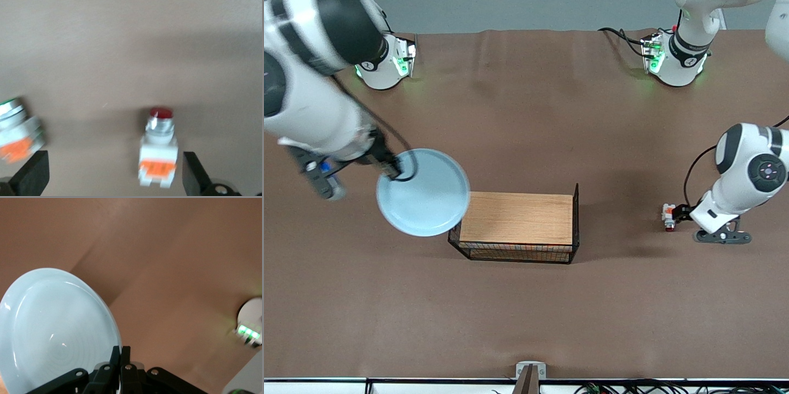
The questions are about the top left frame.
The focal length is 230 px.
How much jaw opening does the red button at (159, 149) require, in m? 0.038 meters.
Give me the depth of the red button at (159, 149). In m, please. 0.225 meters.
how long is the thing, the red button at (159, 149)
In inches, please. 3.0 inches.
